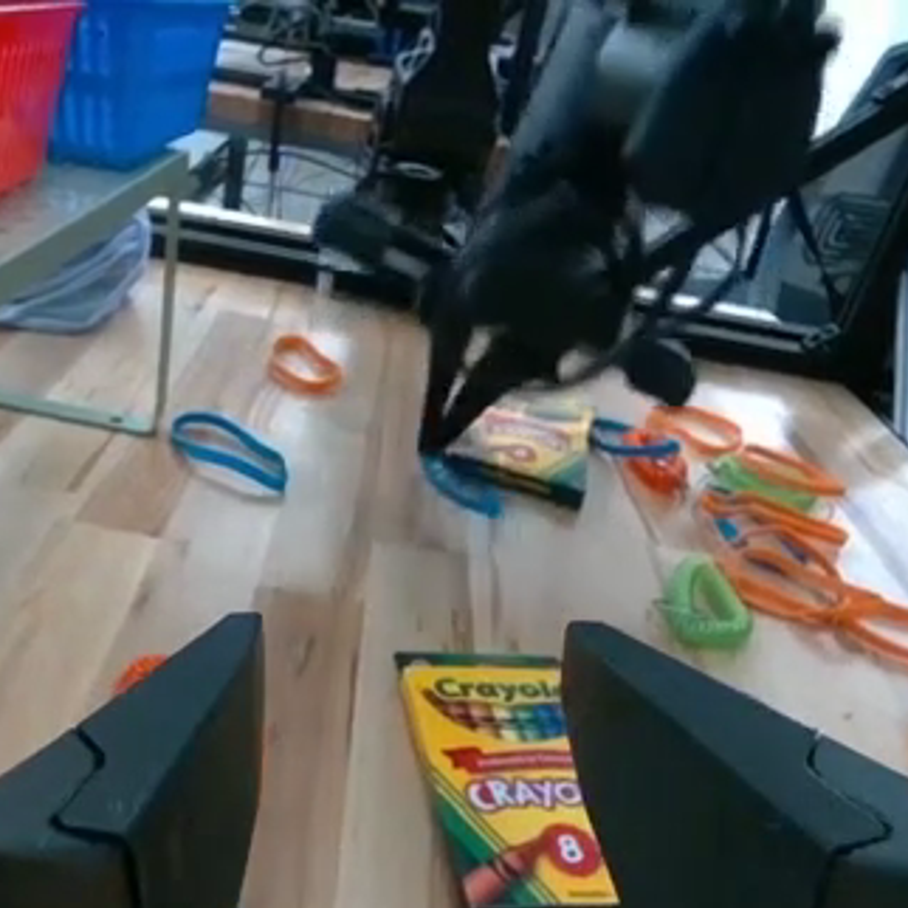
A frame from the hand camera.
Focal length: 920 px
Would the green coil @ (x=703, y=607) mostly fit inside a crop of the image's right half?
Yes.
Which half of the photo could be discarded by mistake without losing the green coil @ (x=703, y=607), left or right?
Left.
